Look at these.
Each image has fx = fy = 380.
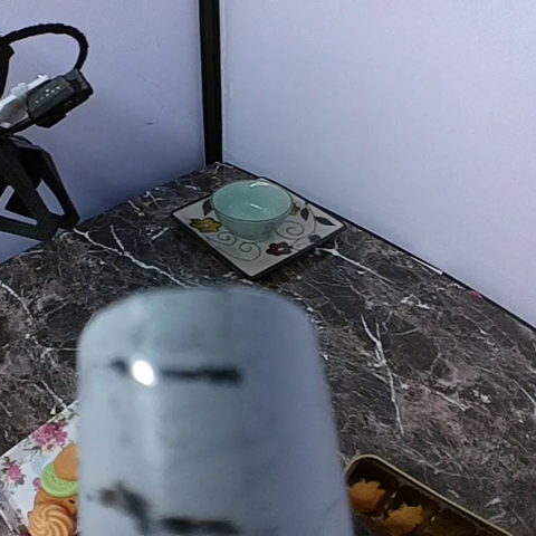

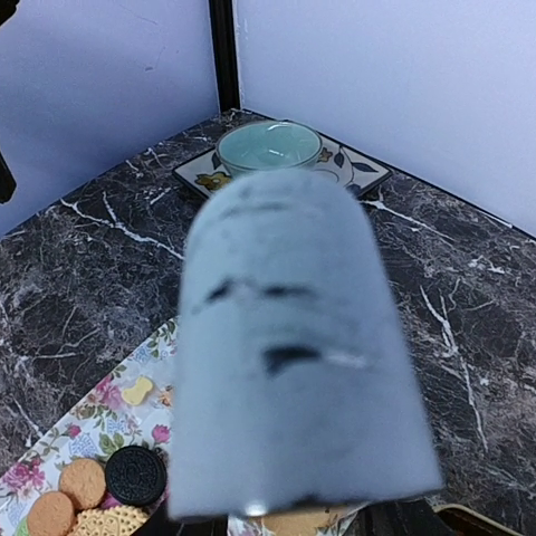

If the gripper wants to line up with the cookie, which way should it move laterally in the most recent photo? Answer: left
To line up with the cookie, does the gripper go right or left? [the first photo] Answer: left
